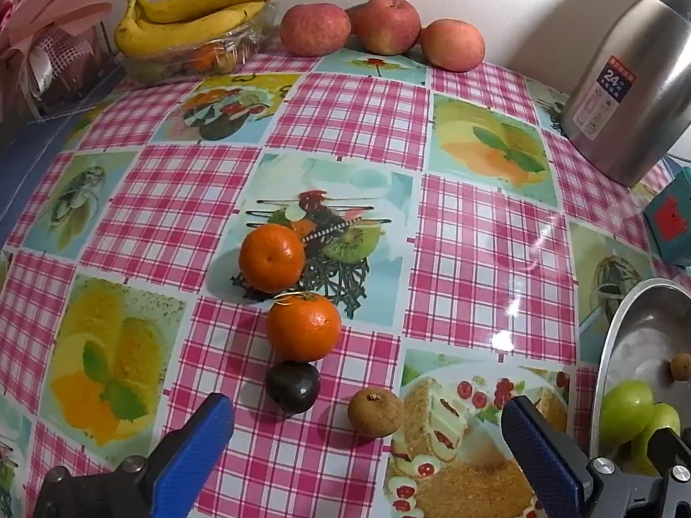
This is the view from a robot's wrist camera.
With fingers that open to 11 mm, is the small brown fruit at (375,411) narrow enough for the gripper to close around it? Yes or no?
No

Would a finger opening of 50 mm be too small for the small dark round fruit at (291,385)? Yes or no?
No

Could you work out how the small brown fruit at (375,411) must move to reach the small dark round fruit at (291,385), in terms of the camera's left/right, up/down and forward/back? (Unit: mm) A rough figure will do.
Left by 39 mm; up by 11 mm; forward by 4 mm

